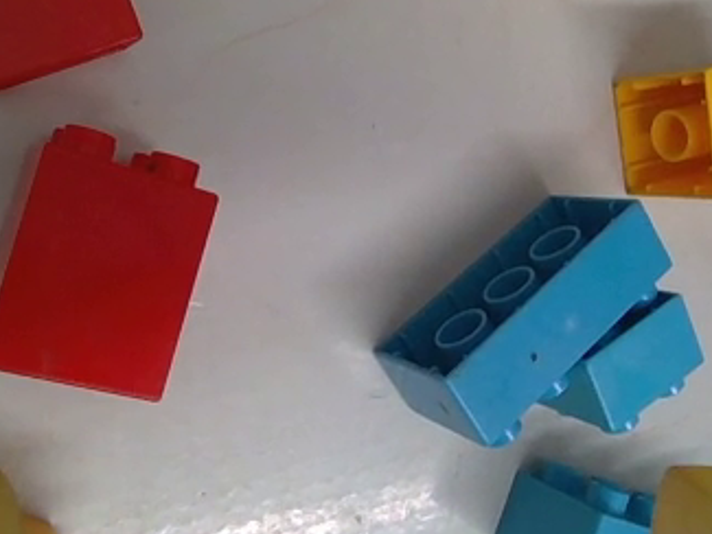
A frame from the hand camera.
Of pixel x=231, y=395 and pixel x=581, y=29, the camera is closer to pixel x=231, y=395.
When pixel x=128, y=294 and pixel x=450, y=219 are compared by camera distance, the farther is pixel x=450, y=219.
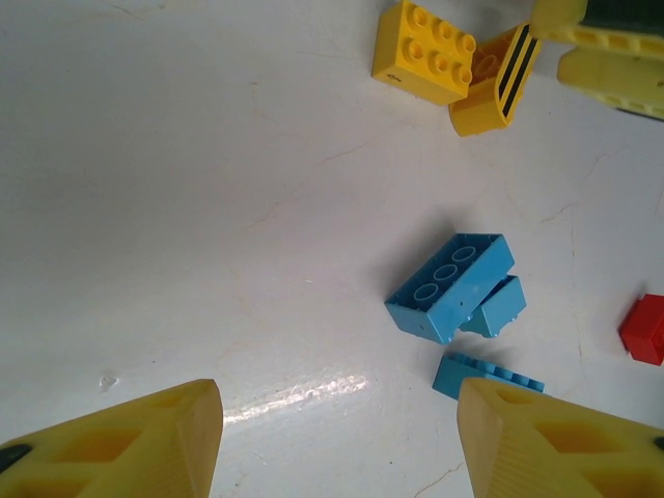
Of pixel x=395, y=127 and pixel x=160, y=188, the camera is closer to pixel x=160, y=188.
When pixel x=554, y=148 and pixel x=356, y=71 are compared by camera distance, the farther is pixel x=554, y=148.
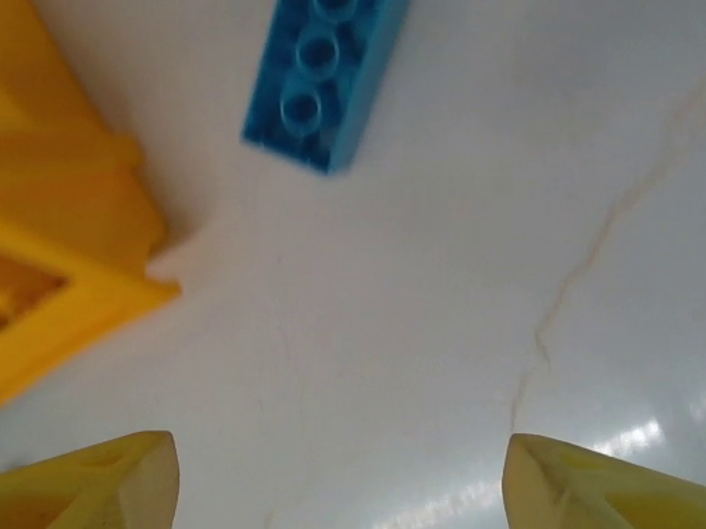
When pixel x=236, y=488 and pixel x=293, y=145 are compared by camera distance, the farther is pixel x=236, y=488.
